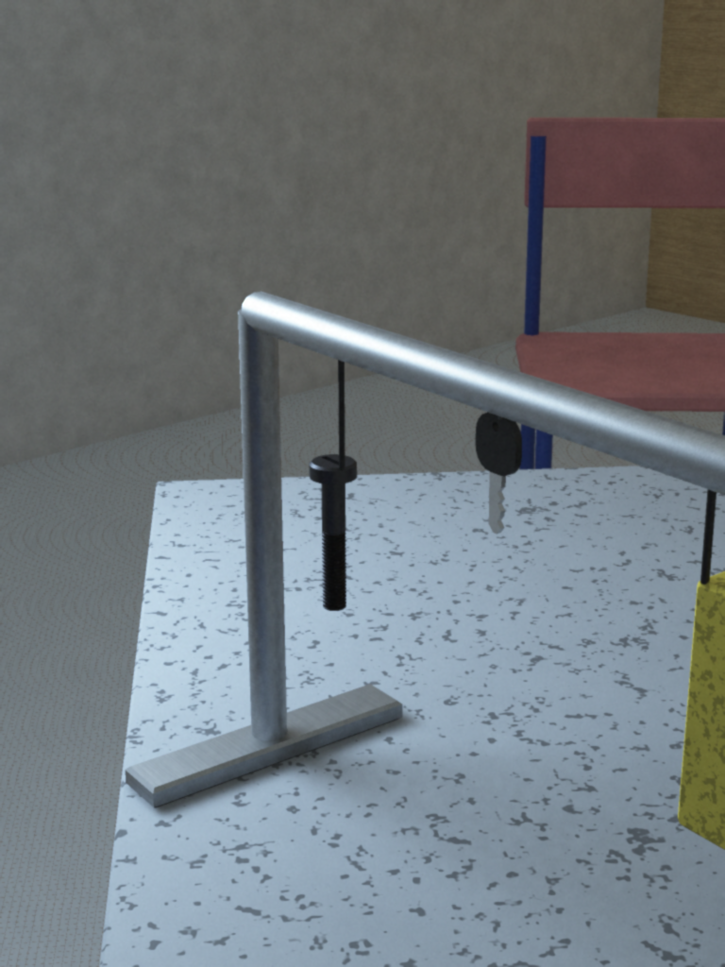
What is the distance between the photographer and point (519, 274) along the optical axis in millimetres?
4565

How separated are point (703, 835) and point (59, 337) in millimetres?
3112

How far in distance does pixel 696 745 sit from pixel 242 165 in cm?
335.3

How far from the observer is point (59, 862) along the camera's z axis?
1.964 meters

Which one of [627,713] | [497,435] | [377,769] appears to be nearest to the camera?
[497,435]

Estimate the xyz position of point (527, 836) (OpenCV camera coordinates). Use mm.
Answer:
(81, 174, 736)

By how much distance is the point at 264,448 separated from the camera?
0.747m

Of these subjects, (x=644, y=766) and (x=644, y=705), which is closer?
(x=644, y=766)

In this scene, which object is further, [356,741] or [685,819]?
[356,741]

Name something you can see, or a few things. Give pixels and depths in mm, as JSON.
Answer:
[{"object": "key", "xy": [497, 459], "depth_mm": 607}]

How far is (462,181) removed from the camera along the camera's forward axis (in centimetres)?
429.6

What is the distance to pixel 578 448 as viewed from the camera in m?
3.606

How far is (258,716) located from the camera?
798 mm

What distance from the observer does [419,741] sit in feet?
2.706

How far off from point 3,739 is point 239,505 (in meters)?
1.239

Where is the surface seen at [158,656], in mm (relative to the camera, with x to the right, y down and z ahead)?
(-127, 107, 926)

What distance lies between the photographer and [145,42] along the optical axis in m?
3.474

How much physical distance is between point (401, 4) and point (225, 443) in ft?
4.262
